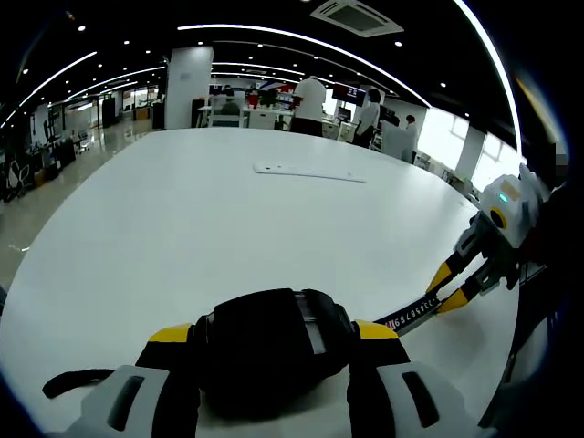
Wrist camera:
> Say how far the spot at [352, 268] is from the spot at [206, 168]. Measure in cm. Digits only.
32.9
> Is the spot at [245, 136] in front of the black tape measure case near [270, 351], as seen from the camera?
No
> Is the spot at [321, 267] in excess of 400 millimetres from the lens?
No
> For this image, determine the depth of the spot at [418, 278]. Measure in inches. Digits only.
8.3
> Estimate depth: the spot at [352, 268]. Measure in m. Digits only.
0.208
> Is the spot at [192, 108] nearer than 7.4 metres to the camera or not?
Yes
